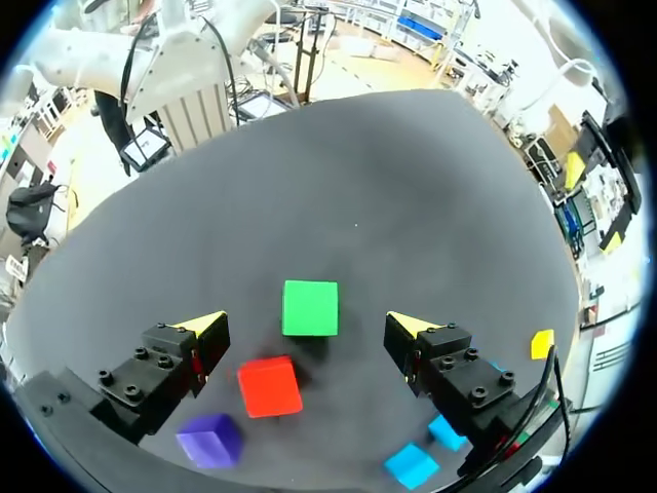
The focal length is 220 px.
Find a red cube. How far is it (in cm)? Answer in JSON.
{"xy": [268, 386], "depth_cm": 9.3}
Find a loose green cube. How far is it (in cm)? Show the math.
Pixel: (309, 308)
Edges: (282, 308), (338, 308)
Span in the image = 338 - 282 = 56 px
Physical span ≈ 3.0 cm
Depth = focal length · physical span / span in the image = 220 · 3.0 / 56 = 11.8 cm
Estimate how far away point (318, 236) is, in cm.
16.2
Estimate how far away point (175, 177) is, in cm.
16.4
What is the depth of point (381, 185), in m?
0.189
